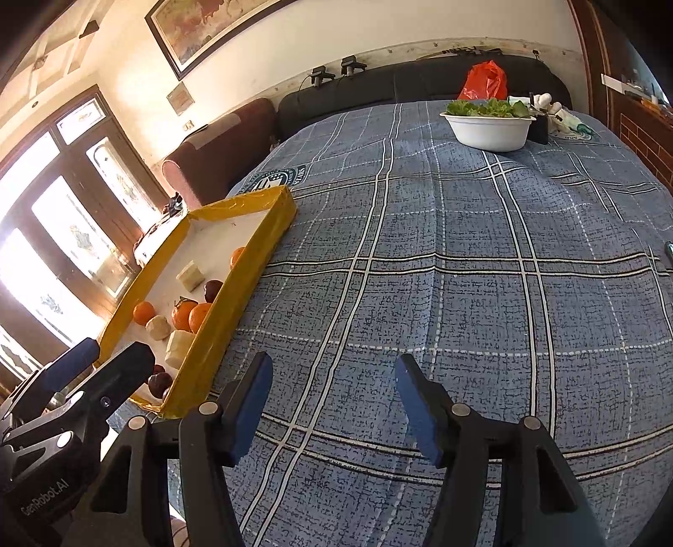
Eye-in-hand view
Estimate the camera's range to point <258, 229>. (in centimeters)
I'd say 27.4 centimeters.
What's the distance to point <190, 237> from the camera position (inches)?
It's roughly 16.3 inches from the lens.
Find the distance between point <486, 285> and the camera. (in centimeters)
Around 17.6 centimeters.
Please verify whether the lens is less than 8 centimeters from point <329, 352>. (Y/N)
N.
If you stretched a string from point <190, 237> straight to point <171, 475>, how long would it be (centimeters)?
39.0 centimeters
